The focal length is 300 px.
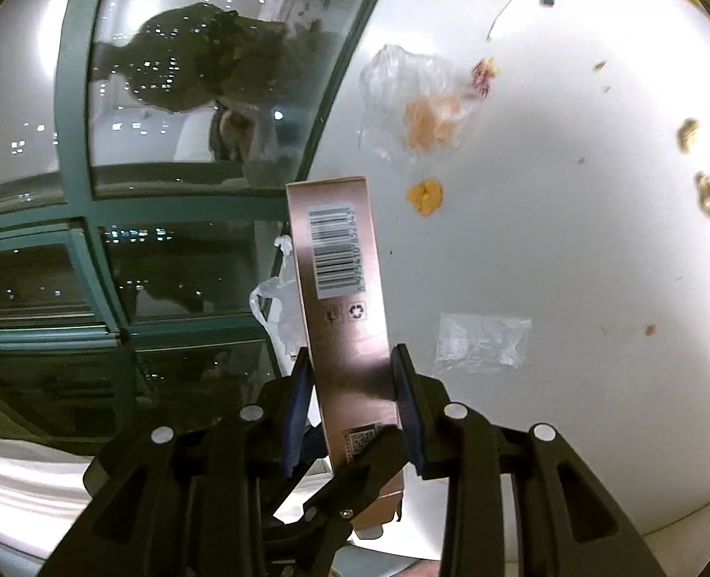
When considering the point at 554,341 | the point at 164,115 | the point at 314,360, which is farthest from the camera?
the point at 164,115

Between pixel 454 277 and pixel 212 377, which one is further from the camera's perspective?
pixel 212 377

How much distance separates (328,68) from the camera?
0.475 meters

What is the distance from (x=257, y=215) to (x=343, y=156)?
0.927 feet

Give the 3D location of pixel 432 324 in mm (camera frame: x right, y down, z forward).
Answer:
(92, 43, 350)

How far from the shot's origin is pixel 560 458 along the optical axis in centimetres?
5.4

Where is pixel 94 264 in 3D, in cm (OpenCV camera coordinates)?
(-66.6, -5.8, 55.0)

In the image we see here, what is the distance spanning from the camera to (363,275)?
113 mm

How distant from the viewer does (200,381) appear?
1.022 metres

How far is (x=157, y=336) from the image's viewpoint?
0.847 meters

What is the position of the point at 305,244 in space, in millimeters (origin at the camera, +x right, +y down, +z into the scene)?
(-18, -16, 110)

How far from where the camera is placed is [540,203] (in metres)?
0.219

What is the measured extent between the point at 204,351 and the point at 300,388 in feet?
3.280

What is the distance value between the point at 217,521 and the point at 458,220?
0.320 m

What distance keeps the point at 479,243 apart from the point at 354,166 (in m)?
0.280

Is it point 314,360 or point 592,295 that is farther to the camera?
point 592,295

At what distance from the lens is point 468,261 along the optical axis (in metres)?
0.298

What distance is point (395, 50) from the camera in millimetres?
234

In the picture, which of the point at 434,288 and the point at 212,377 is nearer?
the point at 434,288

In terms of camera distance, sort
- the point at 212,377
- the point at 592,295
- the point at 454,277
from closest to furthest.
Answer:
the point at 592,295 < the point at 454,277 < the point at 212,377

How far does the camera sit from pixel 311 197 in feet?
0.362

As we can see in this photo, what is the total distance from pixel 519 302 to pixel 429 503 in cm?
33.1

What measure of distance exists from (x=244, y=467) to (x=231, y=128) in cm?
61.0
